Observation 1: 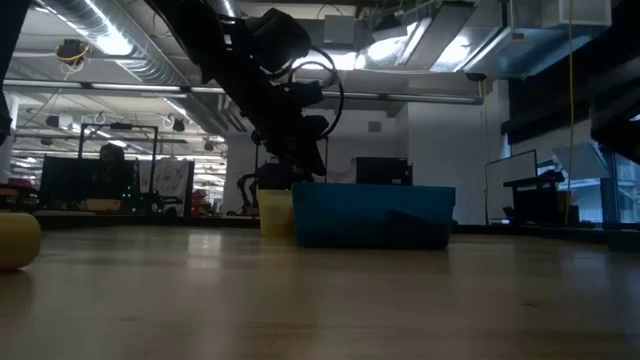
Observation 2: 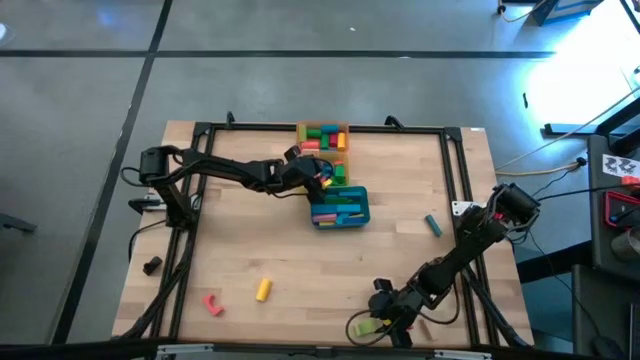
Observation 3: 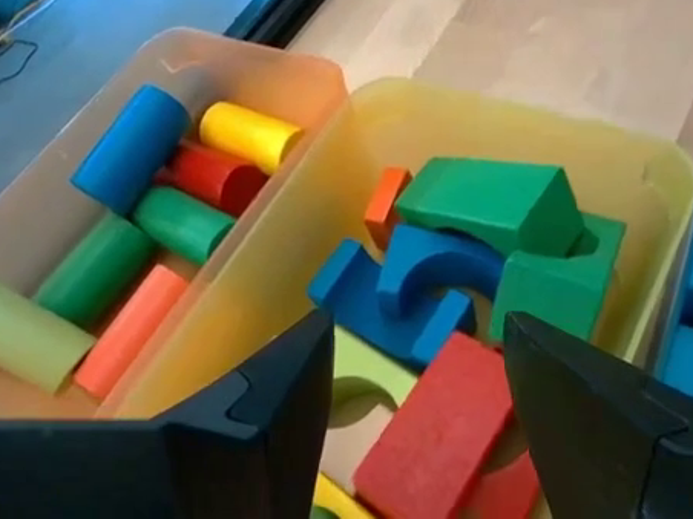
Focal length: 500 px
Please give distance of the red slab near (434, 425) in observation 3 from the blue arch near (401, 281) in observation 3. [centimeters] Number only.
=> 5.4
